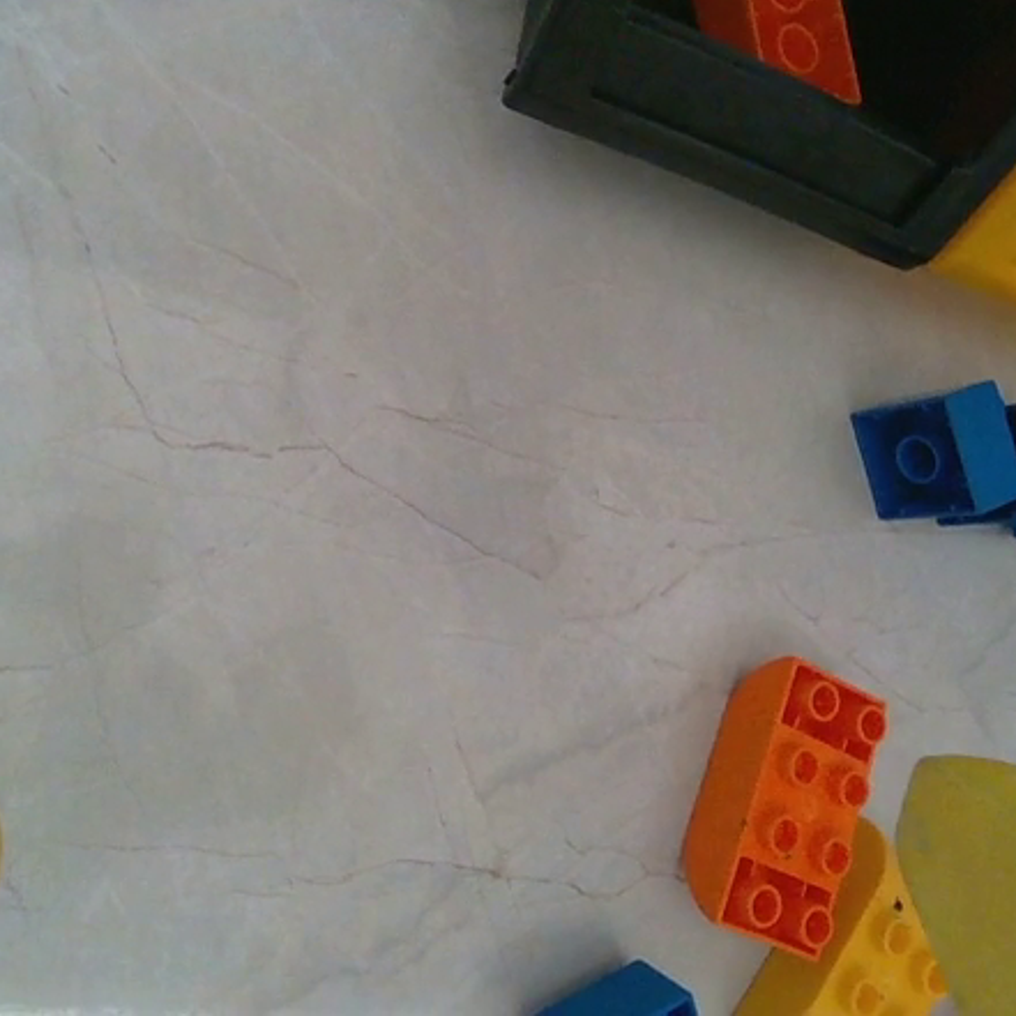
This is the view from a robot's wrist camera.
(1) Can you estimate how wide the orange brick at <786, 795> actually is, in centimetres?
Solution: 3.7 centimetres.
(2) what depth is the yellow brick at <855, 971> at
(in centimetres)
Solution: 21.2 centimetres.
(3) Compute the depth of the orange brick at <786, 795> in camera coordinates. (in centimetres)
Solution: 21.0 centimetres.
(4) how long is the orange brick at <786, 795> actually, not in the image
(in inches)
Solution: 2.5 inches.
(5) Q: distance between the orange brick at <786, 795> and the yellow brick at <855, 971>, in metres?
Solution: 0.046 metres.
